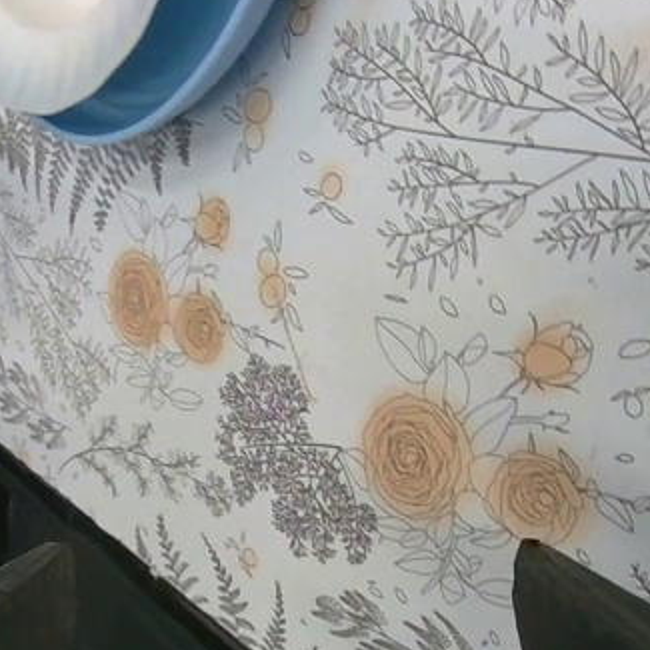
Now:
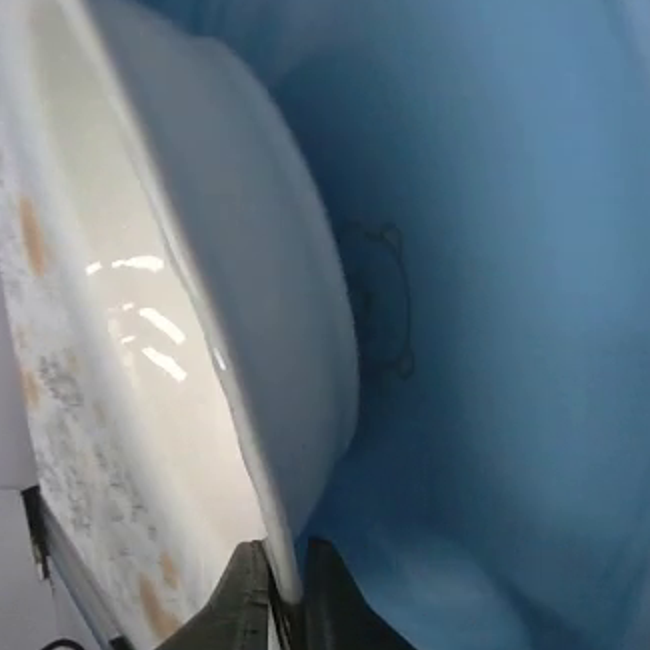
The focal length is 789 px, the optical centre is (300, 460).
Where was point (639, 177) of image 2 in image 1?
out of view
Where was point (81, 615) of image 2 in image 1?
out of view
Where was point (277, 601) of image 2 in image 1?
on the gripper
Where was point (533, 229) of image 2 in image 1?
out of view
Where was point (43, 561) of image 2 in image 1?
out of view
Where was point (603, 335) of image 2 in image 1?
out of view
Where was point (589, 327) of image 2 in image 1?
out of view
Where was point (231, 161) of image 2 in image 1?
out of view
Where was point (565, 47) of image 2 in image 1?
out of view
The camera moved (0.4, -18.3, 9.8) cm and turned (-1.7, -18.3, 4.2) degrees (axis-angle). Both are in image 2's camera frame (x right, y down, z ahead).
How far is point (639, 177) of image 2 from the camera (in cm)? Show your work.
Match in image 1: out of view, so can't triangulate
Depth by eye ≈ 10.6 cm
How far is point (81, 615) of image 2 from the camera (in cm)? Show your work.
Match in image 1: out of view, so can't triangulate
Depth by eye ≈ 62.9 cm
